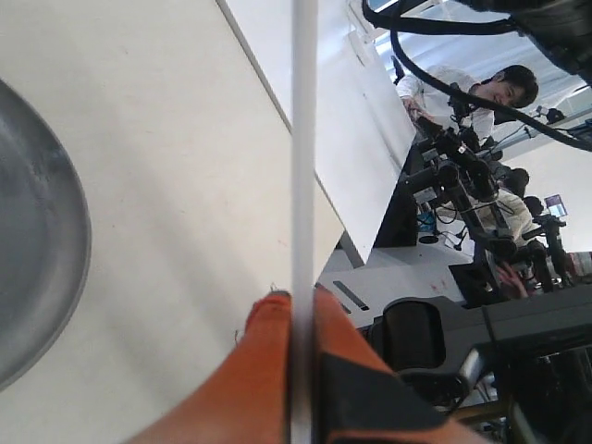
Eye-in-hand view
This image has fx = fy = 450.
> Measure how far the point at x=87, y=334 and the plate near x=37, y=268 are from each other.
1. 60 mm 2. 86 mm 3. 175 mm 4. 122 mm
1.
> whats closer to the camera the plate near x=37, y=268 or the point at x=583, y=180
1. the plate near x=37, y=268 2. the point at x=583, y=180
1.
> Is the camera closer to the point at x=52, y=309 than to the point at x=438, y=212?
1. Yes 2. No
1.
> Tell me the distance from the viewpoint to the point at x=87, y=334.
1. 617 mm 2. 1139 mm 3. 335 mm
3.
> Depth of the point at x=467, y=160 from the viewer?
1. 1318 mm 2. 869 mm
1.
